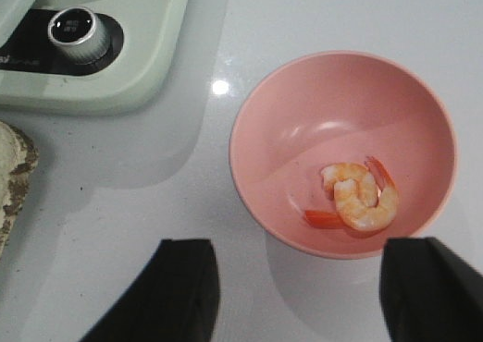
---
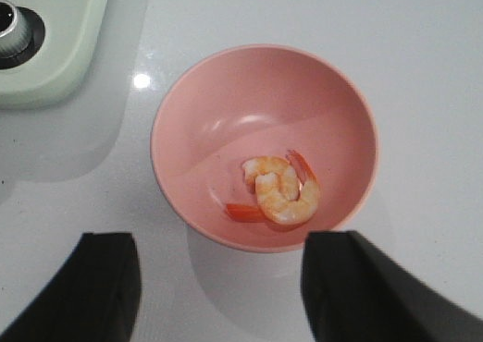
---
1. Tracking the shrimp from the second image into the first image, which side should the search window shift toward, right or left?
right
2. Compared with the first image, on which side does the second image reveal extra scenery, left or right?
right
